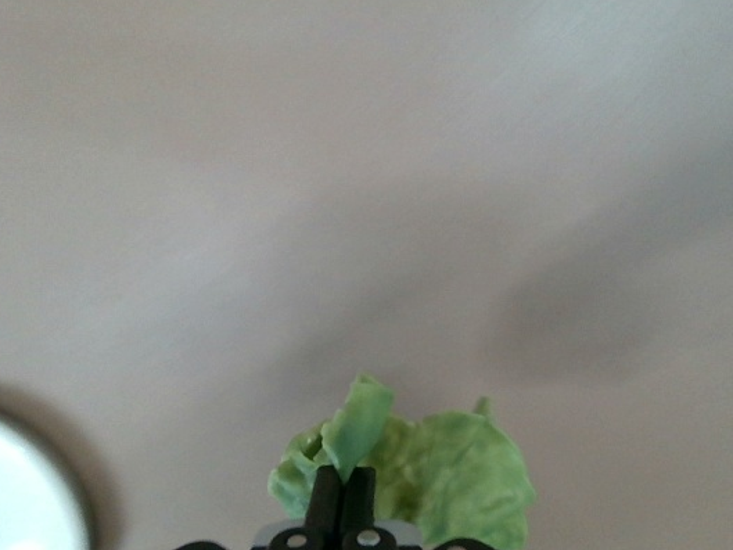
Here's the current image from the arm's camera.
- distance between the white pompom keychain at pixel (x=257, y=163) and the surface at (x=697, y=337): No white pompom keychain in this image
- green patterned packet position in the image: Can't see any green patterned packet
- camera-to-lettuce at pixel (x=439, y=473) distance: 160 mm
